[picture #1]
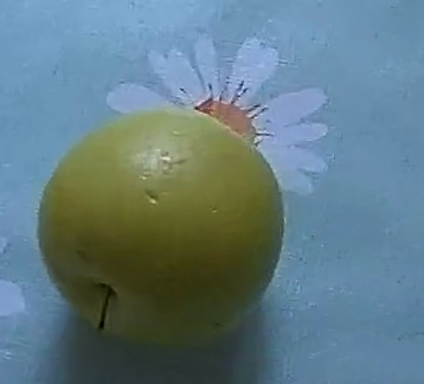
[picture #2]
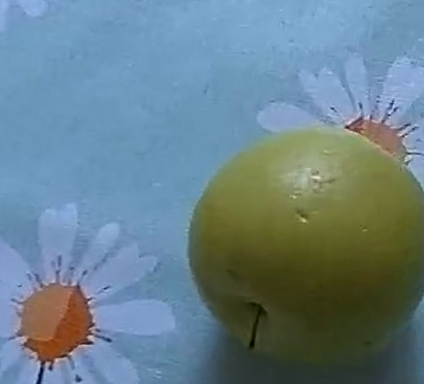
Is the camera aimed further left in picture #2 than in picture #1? Yes.
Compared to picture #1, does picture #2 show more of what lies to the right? No.
